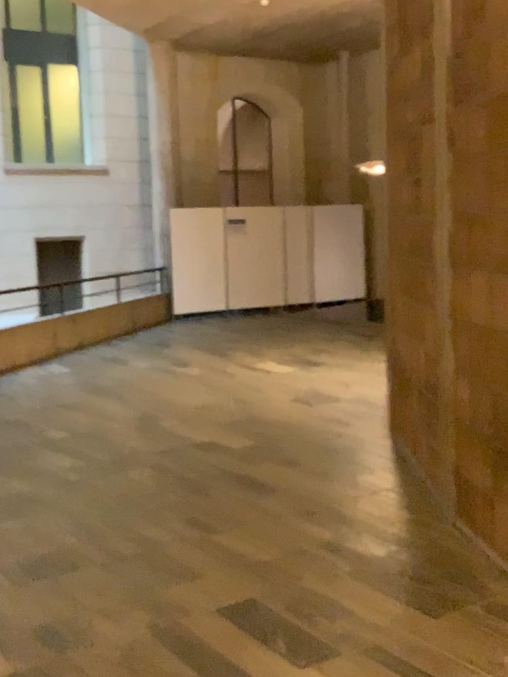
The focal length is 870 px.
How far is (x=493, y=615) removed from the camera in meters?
3.43

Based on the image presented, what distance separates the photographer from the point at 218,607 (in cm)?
358

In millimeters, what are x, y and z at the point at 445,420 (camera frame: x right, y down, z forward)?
(984, 424, 4524)

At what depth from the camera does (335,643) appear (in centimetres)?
326

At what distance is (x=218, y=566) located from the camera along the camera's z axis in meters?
4.00

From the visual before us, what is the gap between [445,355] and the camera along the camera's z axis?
4490mm

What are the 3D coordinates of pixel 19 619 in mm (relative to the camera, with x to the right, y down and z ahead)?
(-946, 1131, 3512)

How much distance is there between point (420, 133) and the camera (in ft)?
15.0

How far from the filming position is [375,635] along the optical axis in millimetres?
3312

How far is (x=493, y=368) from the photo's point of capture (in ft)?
12.5

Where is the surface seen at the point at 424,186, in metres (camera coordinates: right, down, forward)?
(0.90, -0.81, 4.60)

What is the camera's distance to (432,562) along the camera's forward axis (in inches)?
157

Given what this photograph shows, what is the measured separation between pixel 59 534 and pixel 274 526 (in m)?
1.10
